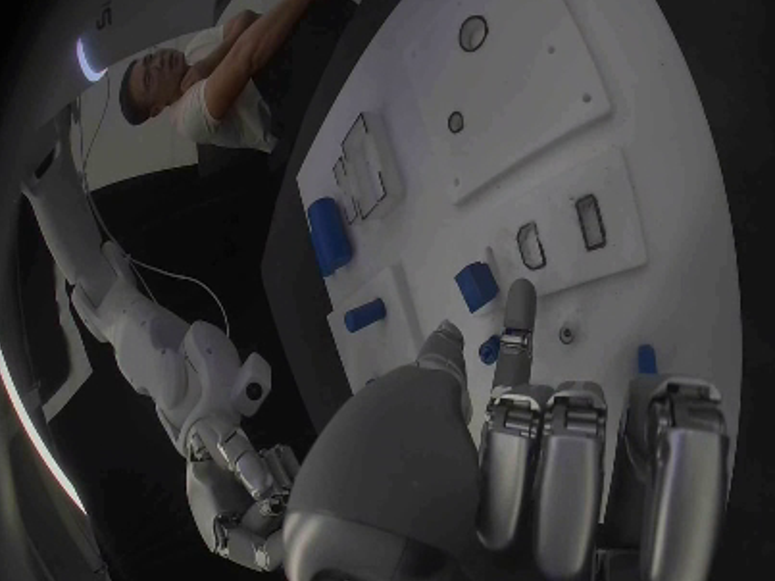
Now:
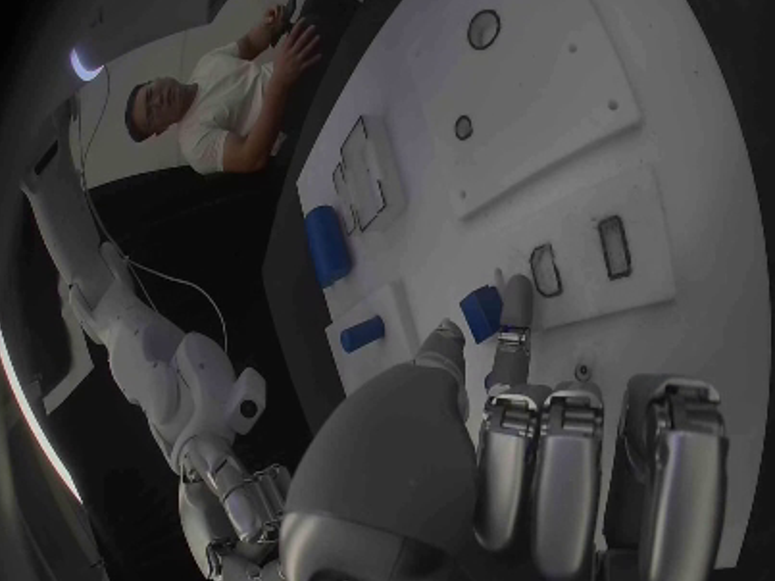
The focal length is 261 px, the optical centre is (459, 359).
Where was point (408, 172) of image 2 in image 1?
[406, 163]
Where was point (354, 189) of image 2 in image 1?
[355, 181]
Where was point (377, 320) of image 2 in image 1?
[378, 302]
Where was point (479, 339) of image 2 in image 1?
[473, 308]
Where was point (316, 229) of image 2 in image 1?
[317, 221]
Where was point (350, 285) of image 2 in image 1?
[352, 272]
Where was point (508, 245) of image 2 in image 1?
[497, 225]
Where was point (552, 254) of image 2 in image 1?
[537, 232]
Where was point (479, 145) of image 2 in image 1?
[471, 137]
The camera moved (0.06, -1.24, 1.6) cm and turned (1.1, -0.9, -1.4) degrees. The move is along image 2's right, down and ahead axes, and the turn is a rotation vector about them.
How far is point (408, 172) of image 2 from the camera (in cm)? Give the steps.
Match in image 1: (406, 163)
Lens distortion: too large to triangulate
Estimated depth: about 16.8 cm
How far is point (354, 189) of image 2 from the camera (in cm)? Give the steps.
Match in image 1: (355, 181)
Lens distortion: too large to triangulate
Estimated depth: about 18.2 cm
